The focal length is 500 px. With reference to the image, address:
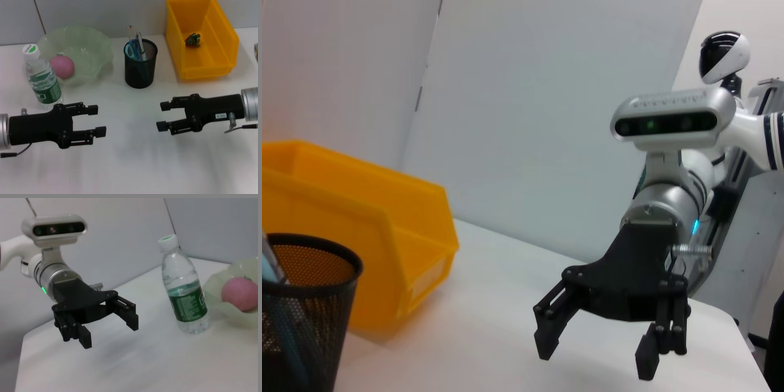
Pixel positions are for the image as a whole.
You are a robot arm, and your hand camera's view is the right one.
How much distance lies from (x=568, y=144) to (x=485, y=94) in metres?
0.164

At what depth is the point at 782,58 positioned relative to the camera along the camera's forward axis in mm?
2349

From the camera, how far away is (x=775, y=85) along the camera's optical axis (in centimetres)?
191.5

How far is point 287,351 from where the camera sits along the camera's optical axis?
306mm

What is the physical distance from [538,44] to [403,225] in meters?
0.407

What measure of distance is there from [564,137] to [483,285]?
310mm

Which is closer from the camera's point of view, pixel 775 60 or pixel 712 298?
pixel 712 298

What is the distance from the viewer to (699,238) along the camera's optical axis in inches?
77.71

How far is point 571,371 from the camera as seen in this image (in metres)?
0.483

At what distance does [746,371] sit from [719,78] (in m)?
1.695

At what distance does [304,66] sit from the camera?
55.0 centimetres

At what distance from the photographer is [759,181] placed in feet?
6.181

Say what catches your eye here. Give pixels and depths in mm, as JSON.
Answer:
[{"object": "trash can", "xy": [367, 236], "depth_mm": 427}]

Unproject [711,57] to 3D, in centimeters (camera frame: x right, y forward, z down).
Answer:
(77.1, 199.1, -55.9)

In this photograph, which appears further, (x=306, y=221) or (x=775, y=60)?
(x=775, y=60)

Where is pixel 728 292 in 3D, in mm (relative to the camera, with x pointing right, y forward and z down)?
(839, 1991, 376)

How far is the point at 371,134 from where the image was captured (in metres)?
0.759
